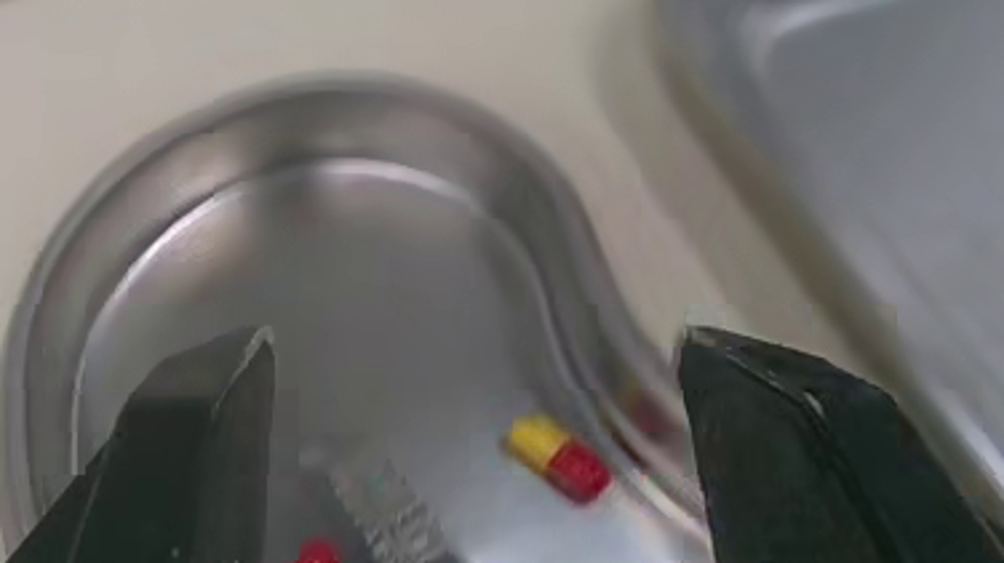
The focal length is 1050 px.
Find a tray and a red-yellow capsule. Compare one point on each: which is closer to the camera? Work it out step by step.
Tray: at (417, 260), depth ≈ 21.6 cm
Red-yellow capsule: at (572, 468), depth ≈ 18.8 cm
Depths: 18.8 < 21.6
Answer: red-yellow capsule
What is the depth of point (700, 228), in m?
0.224
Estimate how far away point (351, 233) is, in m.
0.219
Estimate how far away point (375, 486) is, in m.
0.191
